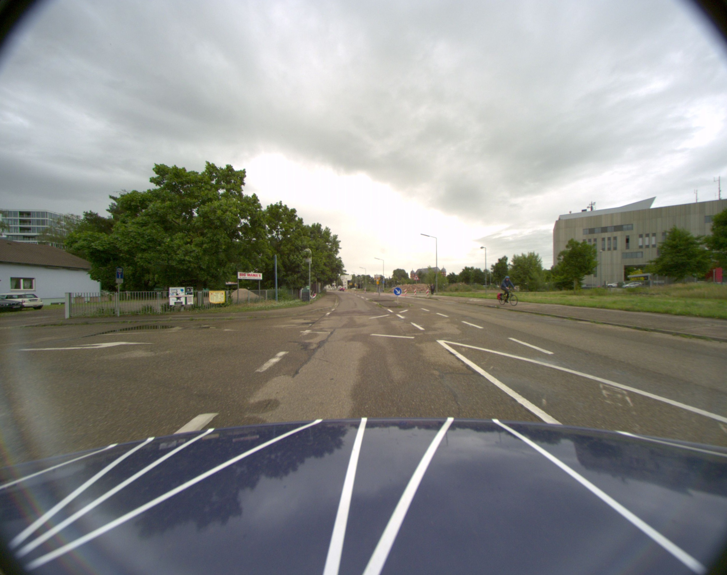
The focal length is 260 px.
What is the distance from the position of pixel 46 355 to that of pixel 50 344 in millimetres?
2032

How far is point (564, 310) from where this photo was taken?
14056 millimetres

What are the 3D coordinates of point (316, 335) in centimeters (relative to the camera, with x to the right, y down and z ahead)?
(-169, 158, 896)

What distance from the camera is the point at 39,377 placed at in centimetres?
519

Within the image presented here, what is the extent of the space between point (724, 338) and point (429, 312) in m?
10.3

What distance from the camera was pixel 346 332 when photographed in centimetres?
925

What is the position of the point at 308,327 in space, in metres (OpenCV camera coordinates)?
(-2.32, 1.54, 10.54)

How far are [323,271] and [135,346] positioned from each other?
1087 inches

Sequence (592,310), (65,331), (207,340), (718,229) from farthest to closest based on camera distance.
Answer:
(718,229)
(592,310)
(65,331)
(207,340)

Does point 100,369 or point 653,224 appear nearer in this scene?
point 100,369

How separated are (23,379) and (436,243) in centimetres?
3726

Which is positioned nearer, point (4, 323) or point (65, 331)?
point (65, 331)

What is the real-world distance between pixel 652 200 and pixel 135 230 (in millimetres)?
119883

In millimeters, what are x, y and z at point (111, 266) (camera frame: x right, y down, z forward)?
(-13665, -1293, 13752)

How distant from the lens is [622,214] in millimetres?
78633

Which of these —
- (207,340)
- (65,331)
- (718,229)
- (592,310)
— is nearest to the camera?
(207,340)

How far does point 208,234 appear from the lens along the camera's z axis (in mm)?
14367

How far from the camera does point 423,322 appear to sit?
1150cm

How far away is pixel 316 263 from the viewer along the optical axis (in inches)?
1284

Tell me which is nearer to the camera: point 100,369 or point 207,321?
point 100,369

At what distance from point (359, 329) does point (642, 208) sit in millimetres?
111701

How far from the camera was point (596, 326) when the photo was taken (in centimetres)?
890

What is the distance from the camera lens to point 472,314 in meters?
13.8
